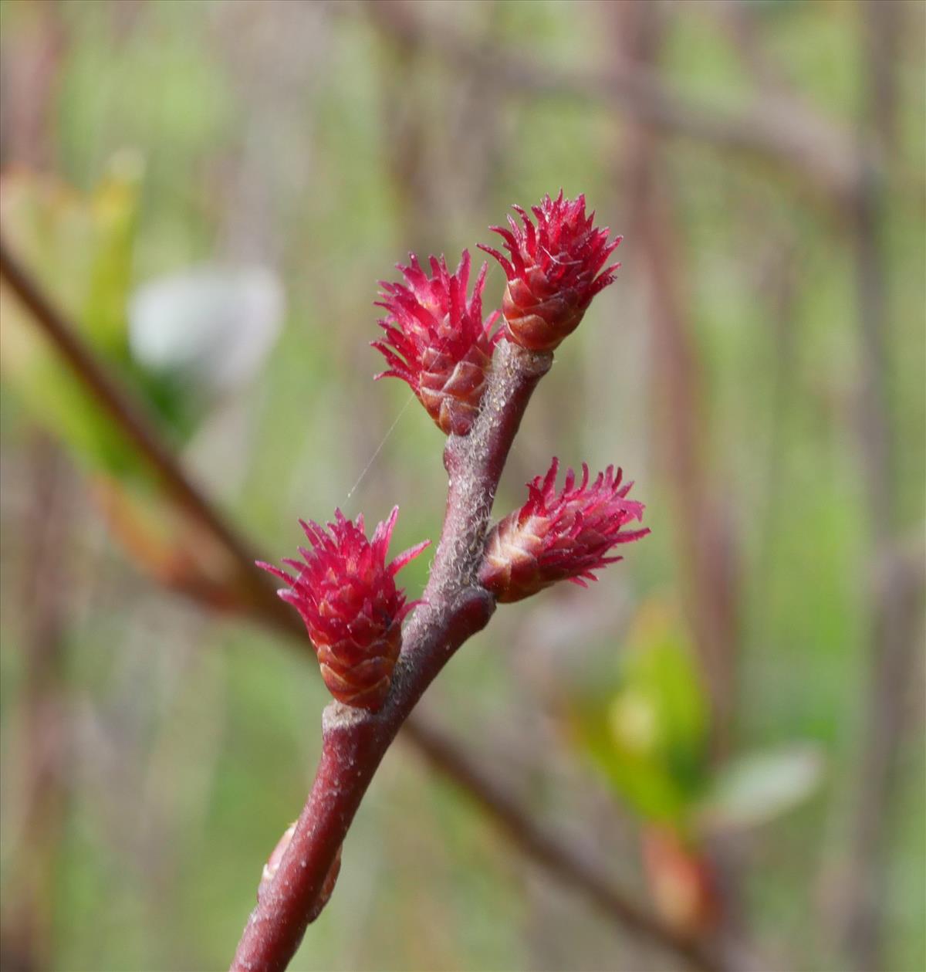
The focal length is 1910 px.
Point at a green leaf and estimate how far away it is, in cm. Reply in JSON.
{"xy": [649, 720], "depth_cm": 10.6}
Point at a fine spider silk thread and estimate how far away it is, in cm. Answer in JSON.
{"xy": [380, 446], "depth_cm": 8.4}
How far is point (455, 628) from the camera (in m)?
0.054
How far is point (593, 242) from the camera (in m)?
0.056
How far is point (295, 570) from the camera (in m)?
0.055
